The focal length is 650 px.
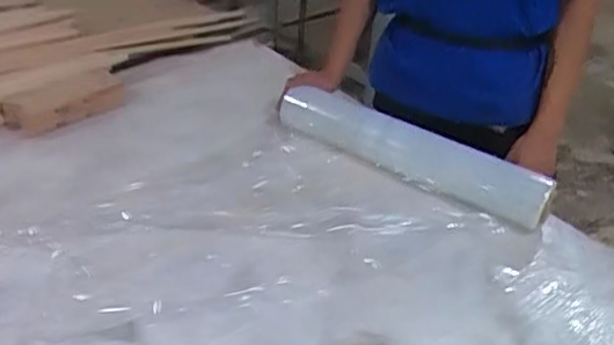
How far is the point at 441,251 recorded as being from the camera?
1009 millimetres

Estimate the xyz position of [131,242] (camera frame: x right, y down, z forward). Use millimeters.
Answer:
(-259, 103, 957)

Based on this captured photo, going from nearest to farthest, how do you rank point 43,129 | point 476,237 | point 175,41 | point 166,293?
point 166,293 → point 476,237 → point 43,129 → point 175,41

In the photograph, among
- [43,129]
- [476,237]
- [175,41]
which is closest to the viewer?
[476,237]

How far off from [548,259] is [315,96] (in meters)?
0.51

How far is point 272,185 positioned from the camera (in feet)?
3.81

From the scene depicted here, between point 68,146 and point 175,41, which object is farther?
point 175,41

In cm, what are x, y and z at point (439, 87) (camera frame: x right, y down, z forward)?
(28.1, -18.0, 137.6)

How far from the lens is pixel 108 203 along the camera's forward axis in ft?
3.27

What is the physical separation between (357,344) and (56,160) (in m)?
0.58

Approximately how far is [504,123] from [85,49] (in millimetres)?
879

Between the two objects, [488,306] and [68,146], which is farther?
[68,146]

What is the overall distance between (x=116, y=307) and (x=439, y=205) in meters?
0.56

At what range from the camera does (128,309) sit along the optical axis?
827mm

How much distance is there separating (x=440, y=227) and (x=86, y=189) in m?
0.57

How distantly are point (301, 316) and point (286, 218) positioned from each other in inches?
7.99

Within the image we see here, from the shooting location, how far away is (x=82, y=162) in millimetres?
1042

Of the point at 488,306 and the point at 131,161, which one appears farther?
the point at 131,161

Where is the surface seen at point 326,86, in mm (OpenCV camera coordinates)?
(37, -169, 1273)

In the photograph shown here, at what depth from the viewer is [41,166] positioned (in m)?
1.06

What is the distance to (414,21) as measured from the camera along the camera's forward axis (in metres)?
1.23

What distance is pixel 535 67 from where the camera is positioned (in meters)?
1.18

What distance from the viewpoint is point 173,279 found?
0.90 metres
